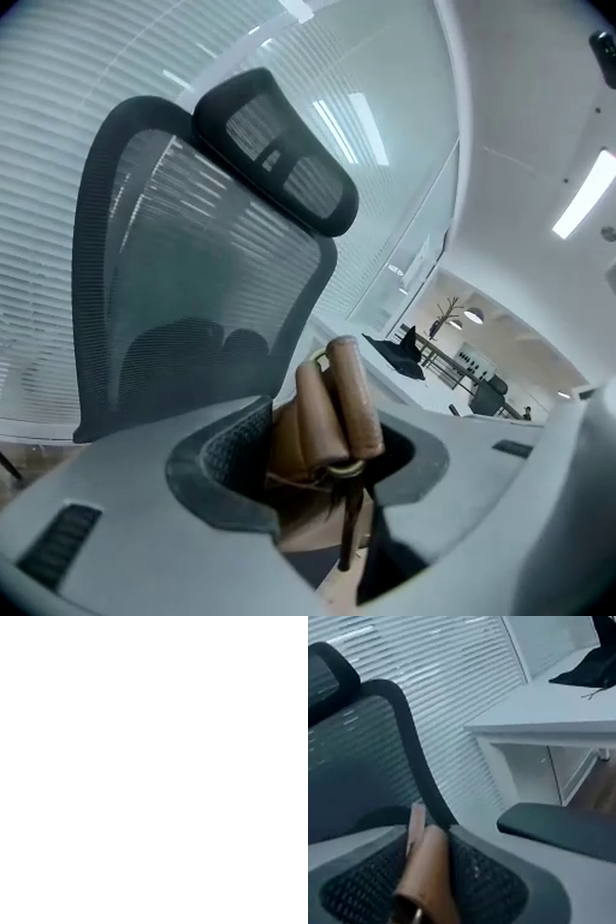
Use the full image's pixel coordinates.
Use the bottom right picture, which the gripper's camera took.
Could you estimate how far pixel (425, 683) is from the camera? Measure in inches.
approx. 24.8 in

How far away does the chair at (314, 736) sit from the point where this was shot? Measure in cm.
approx. 39.4 cm

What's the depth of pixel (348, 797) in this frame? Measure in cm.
approx. 42.5 cm

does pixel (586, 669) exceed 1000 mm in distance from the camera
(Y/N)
N

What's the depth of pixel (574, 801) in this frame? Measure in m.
approx. 1.268 m

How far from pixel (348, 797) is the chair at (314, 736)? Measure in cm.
approx. 16.0 cm

